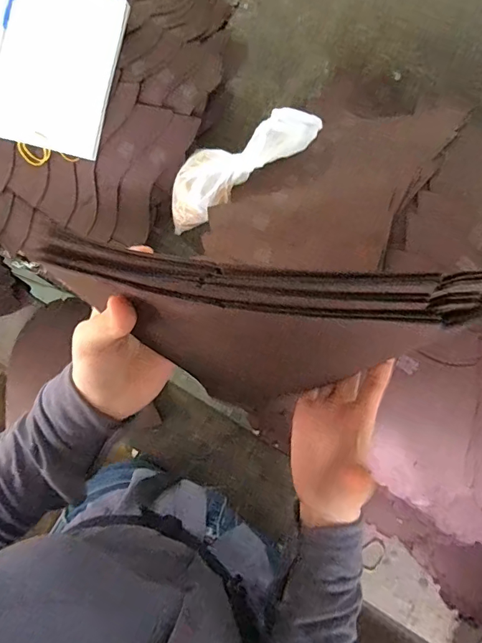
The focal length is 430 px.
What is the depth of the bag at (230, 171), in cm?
68.7
